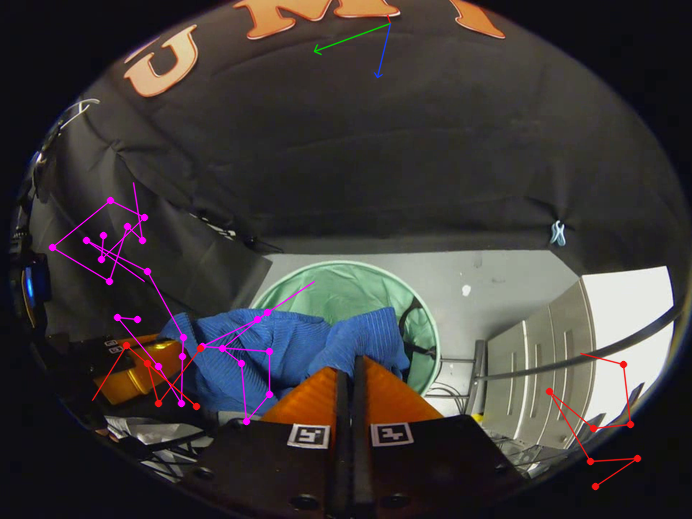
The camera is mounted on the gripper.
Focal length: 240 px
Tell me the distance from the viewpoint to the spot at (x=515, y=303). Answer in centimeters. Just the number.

78.9

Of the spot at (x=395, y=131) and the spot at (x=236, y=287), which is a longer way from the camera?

spot at (x=236, y=287)

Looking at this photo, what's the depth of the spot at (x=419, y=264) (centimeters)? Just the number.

107.4

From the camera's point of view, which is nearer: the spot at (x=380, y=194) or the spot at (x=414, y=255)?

spot at (x=380, y=194)

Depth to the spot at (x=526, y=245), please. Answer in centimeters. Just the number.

87.3

